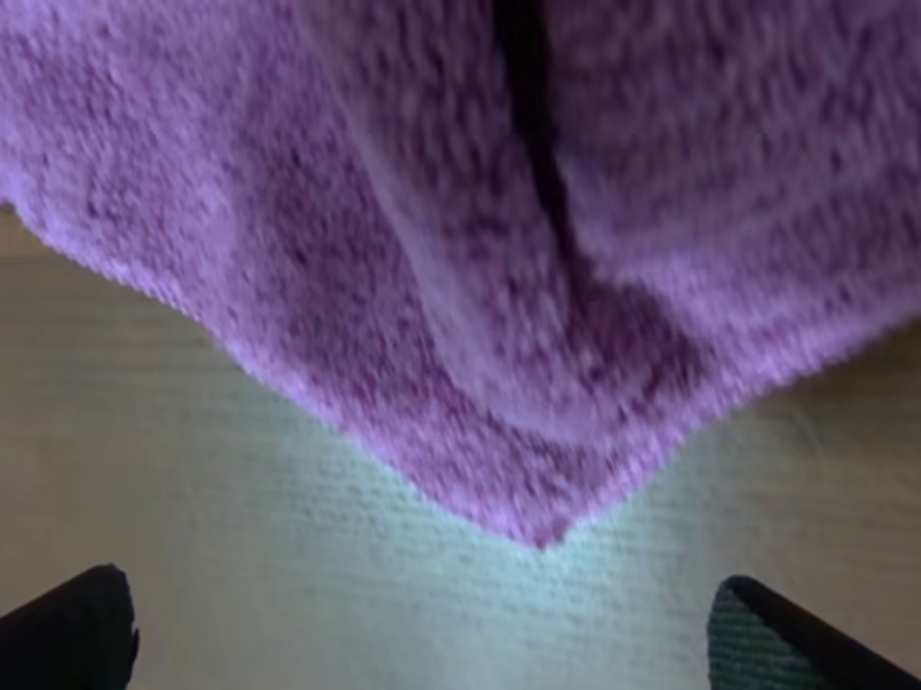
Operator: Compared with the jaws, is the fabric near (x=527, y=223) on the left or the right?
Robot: The fabric near (x=527, y=223)? right.
